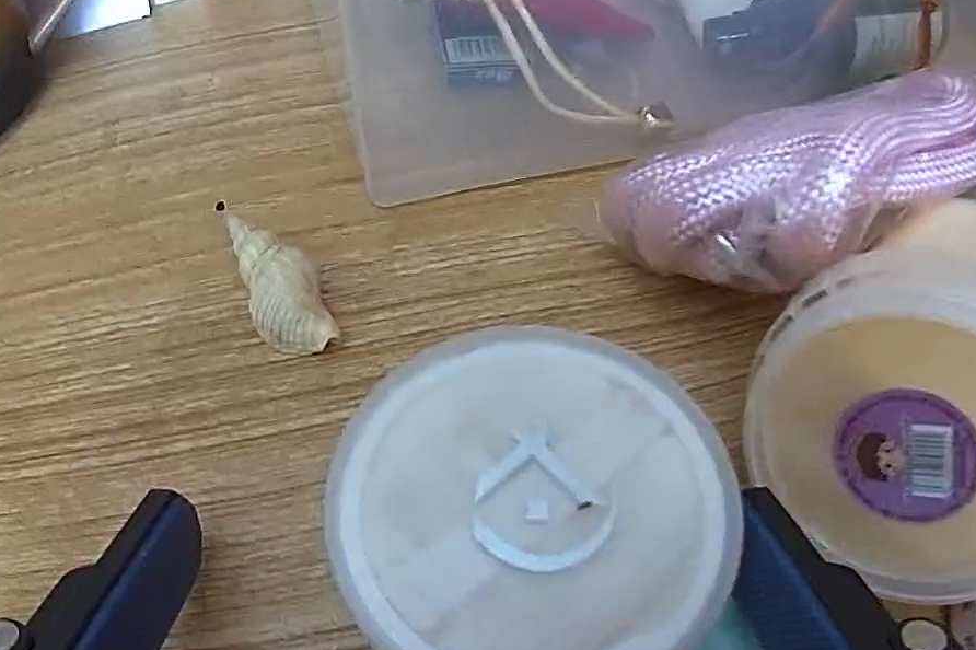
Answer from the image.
The round white lid at pixel (530, 500) — depth? (Unit: mm) Don't use digits.
=> Ninety-six millimetres.
What gripper opening do I need for the small seashell at pixel (281, 278)? (Unit: mm) Don't use digits.
=> Sixteen millimetres.
Let me know the depth of the small seashell at pixel (281, 278). (Unit: mm) Don't use digits.
=> One hundred forty-one millimetres.
